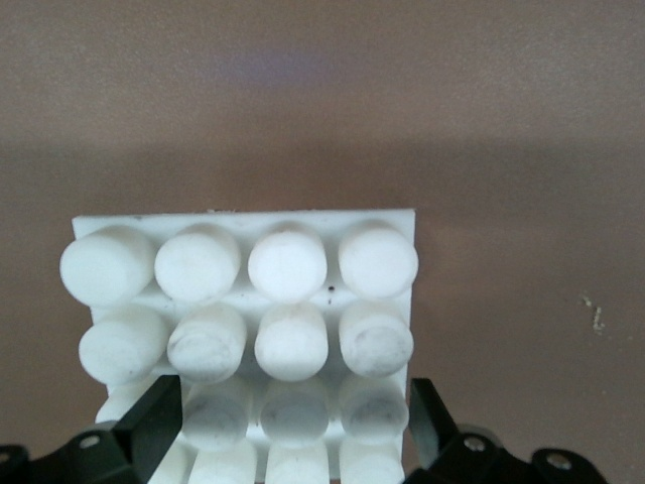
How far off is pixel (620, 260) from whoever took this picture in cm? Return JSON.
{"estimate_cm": 16}
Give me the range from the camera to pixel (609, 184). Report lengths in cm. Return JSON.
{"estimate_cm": 15}
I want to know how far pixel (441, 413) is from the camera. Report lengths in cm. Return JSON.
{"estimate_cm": 12}
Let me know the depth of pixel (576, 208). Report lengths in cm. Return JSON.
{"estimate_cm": 16}
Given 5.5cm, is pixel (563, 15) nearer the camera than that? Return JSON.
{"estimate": false}
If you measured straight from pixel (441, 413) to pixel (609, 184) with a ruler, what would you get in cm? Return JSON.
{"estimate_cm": 11}
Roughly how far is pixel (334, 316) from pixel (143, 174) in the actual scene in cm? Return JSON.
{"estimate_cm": 9}
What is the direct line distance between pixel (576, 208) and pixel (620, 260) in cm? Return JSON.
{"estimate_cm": 3}
